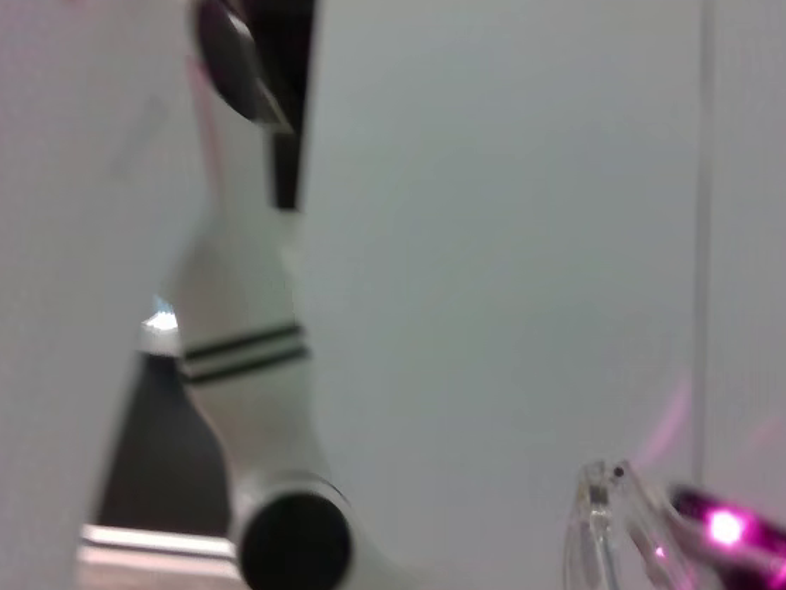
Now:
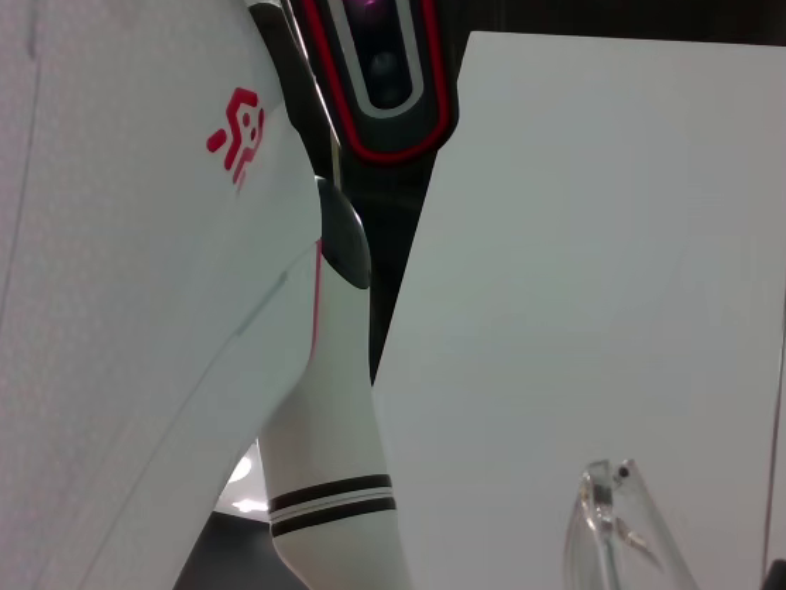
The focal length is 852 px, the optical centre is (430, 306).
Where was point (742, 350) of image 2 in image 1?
[669, 133]
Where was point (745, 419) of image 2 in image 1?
[675, 203]
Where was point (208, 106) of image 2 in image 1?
out of view
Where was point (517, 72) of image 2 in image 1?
out of view
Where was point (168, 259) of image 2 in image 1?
[6, 108]
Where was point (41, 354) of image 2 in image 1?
out of view
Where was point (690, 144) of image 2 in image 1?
out of view
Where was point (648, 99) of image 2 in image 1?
out of view
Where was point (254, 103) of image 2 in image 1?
out of view
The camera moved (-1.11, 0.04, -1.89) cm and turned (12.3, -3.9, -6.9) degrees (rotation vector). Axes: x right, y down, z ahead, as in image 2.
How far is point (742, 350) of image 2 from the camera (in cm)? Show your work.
Same point in image 1: (669, 133)
Lens distortion: small
With the camera's turn undone = (669, 133) rotated by (-12.3, 3.9, 6.9) degrees = (737, 350)
Shift in x = 737 − 742 = -5 px, too small to triangulate
Depth by eye ≈ 85.5 cm
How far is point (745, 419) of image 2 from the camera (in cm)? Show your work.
Same point in image 1: (675, 203)
Lens distortion: small
With the camera's turn undone = (675, 203) rotated by (-12.3, 3.9, 6.9) degrees = (739, 421)
Shift in x = 739 − 745 = -6 px, too small to triangulate
Depth by eye ≈ 82.2 cm
